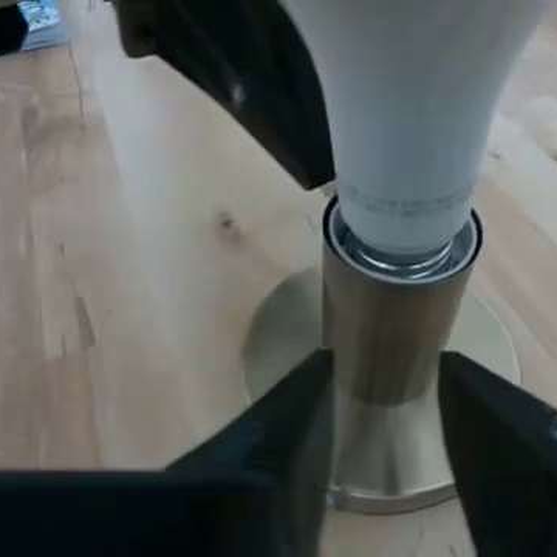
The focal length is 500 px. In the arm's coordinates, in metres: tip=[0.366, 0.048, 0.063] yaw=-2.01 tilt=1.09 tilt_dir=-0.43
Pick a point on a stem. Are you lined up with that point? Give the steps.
Stem: pixel (393, 341)
Where the gripper would land if it went straight down: (379, 473)
Gap right in the image ≈ 0.004 m
Gap up in the image ≈ 0.020 m
Image right, in the arm's axes = (cos(yaw), sin(yaw)) = (cos(-2.01), sin(-2.01)) = (-0.425, -0.905)
Image up, in the arm's axes = (-sin(yaw), cos(yaw)) = (0.905, -0.425)
Move = gap right * image right + gap up * image up = 0.004 * (-0.425, -0.905) + 0.020 * (0.905, -0.425) = (0.016, -0.012) m
Target = tip + move = (0.366, 0.048) + (0.016, -0.012) = (0.382, 0.036) m
Length of the move = sqrt(0.016^2 + (-0.012)^2) = 0.02000 m
Lined up (within 0.02 m)? 0.02000 >= 0.02, so no
